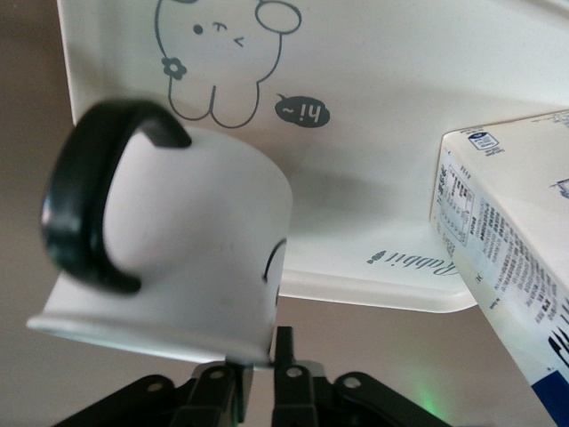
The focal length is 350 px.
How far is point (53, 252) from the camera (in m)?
0.073
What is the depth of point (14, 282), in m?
0.251
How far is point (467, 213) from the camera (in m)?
0.175
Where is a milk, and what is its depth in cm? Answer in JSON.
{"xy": [507, 257], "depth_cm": 15.1}
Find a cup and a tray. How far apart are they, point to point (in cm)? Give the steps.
Cup: at (200, 245), depth ≈ 11.5 cm
Tray: at (399, 80), depth ≈ 16.3 cm
Gap in the image plane ≈ 11.1 cm
Depth gap = 16.3 − 11.5 = 4.8 cm
Distance = √(gap in the image plane² + depth gap²) = √(11.1² + 4.8²) = 12.1 cm
